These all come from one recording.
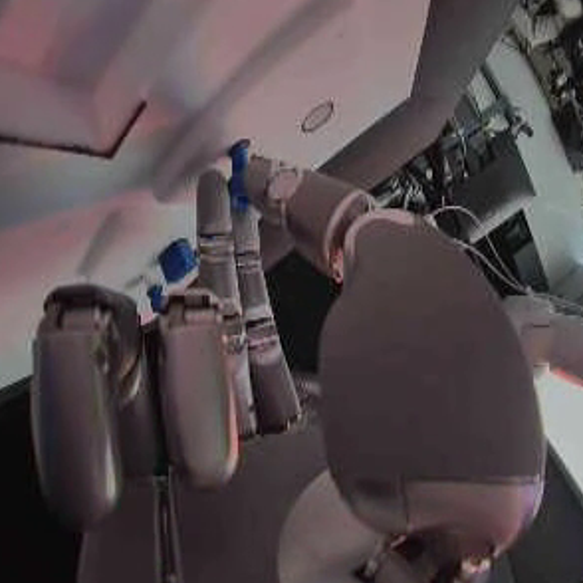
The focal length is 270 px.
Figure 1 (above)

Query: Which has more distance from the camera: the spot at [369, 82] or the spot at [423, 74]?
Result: The spot at [423, 74].
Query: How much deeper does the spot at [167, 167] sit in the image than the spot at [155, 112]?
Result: About 0.030 metres.
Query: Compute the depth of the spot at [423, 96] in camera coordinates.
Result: About 0.227 metres.
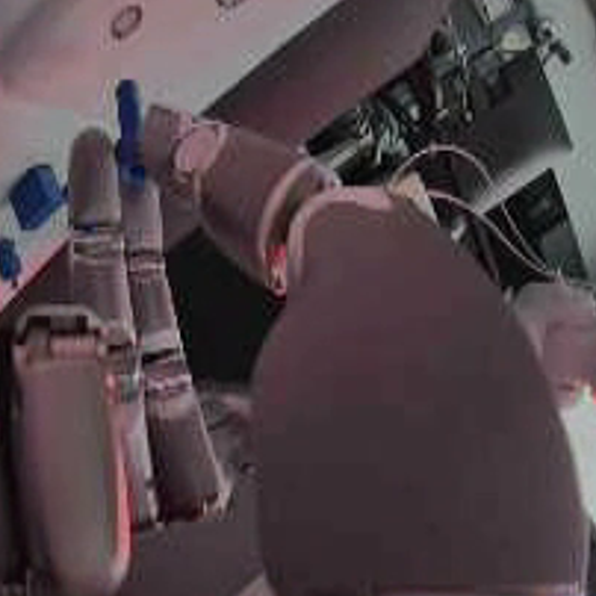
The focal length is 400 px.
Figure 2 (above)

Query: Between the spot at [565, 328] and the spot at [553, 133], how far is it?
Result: About 1.094 metres.
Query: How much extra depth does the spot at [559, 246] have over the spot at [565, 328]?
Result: About 2.102 metres.
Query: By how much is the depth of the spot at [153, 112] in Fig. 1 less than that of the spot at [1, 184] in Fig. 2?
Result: 0.068 metres.
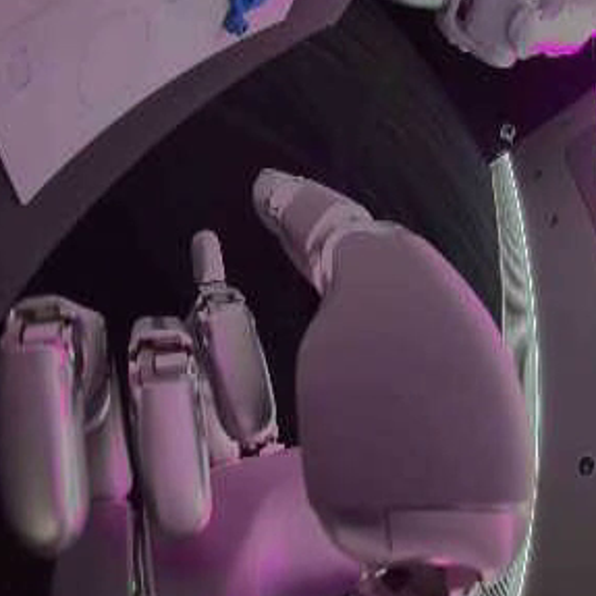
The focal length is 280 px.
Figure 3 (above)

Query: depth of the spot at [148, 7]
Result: About 0.127 metres.
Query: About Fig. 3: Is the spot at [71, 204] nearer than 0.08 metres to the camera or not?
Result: No.
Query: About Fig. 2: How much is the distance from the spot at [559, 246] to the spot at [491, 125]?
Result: About 1.694 metres.
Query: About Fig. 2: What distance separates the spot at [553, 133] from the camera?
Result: About 1.208 metres.
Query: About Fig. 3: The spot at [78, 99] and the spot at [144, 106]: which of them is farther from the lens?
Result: The spot at [144, 106].
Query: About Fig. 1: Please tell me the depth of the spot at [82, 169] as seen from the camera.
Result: About 0.072 metres.
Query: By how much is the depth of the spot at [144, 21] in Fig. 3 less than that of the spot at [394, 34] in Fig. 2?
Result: 0.241 metres.
